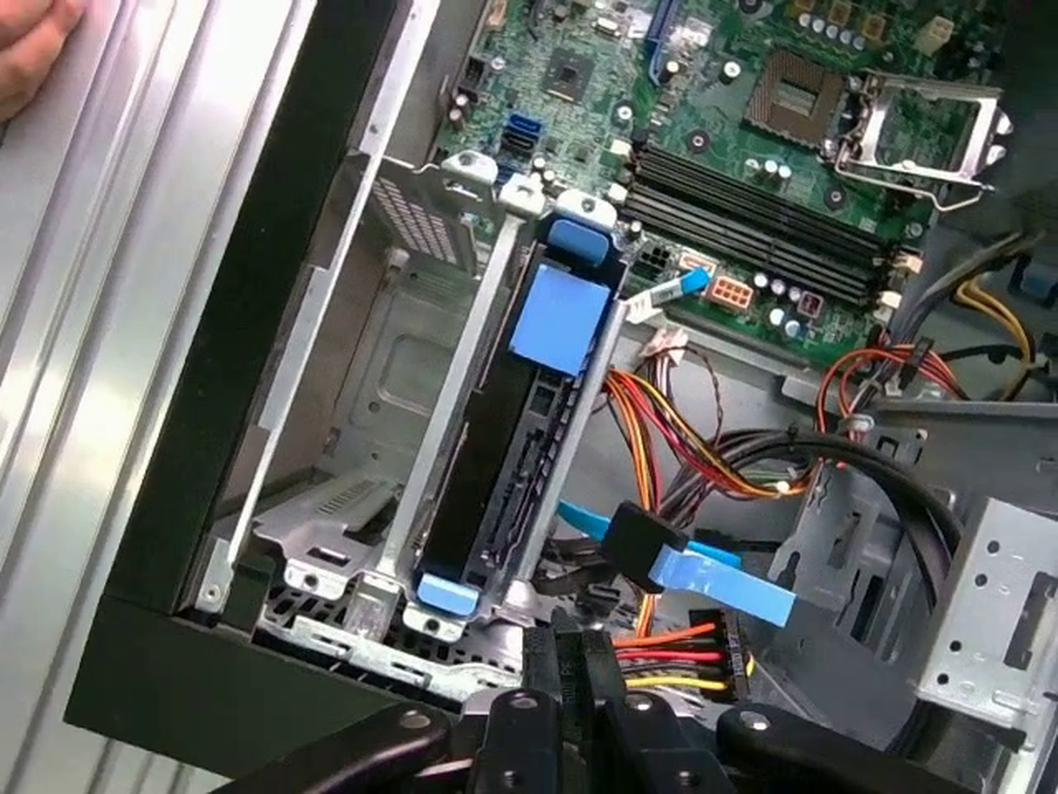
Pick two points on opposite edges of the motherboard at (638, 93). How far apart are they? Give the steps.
Actual size ≈ 23.6 cm
Endpoints: (478, 41), (931, 190)
Size in pixels = √((931 − 478)² + (190 − 41)²) = 477 px
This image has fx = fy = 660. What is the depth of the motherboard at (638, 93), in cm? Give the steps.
Distance = focal length × actual size / size in pixels = 660 × 23.6 / 477 = 32.7 cm
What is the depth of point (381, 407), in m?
0.34
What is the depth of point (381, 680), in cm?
17.4
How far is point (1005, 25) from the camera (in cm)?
32.8
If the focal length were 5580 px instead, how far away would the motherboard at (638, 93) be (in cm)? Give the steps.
Distance = focal length × actual size / size in pixels = 5580 × 23.6 / 477 = 276.1 cm
